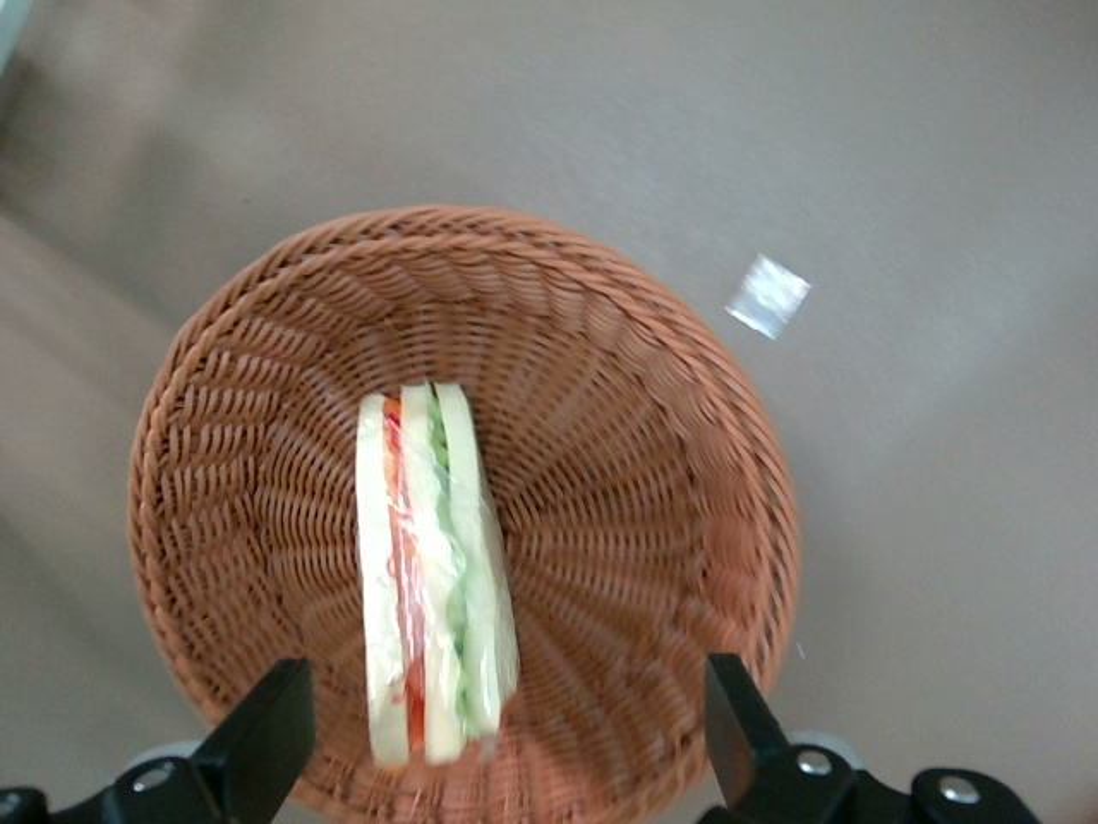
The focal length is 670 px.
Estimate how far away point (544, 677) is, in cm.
33.4
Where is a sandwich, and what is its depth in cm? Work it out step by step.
Pixel: (436, 601)
Endpoints: (426, 385), (447, 763)
Size in pixels = sqrt((447 - 426)^2 + (763 - 385)^2) = 379 px
Physical size ≈ 14.9 cm
Depth = focal length * physical size / size in pixels = 670 * 14.9 / 379 = 26.3 cm
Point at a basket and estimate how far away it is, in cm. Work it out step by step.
Pixel: (639, 479)
Endpoints: (131, 515), (795, 515)
Size in pixels = 795 - 131 = 664 px
Physical size ≈ 28.8 cm
Depth = focal length * physical size / size in pixels = 670 * 28.8 / 664 = 29.1 cm
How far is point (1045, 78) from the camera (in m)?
0.278
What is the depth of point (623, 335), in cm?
28.2
